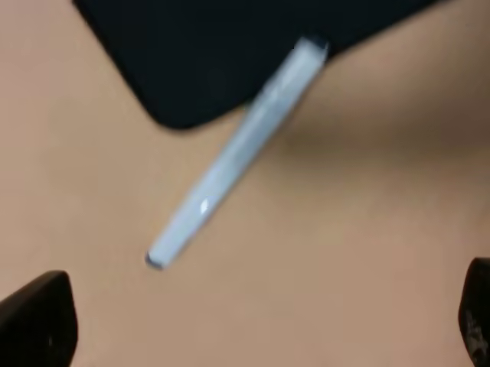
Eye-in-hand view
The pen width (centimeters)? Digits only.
1.7
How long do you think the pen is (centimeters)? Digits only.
16.1
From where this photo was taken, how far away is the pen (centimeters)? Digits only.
25.4
